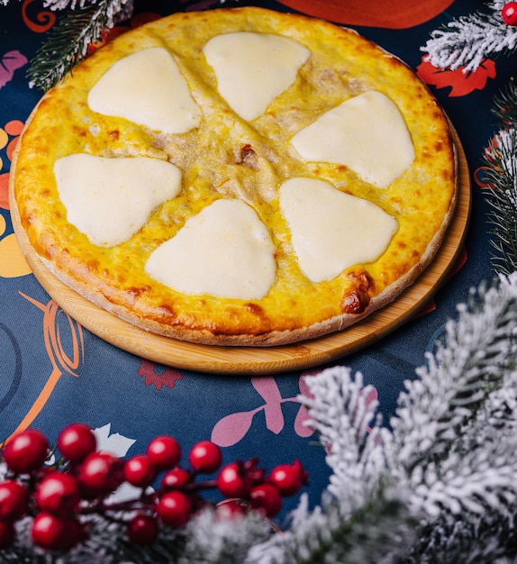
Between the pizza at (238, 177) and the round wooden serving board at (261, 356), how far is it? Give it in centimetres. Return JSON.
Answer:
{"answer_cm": 13.5}
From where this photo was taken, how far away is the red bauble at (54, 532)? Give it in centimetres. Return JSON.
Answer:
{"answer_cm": 43.0}
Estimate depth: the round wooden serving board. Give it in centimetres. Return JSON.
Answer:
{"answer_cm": 66.0}
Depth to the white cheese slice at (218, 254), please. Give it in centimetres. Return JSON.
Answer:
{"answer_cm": 66.5}
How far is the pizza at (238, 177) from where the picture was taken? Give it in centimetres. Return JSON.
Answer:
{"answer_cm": 71.5}
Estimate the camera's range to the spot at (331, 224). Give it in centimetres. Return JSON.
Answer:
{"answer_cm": 68.7}
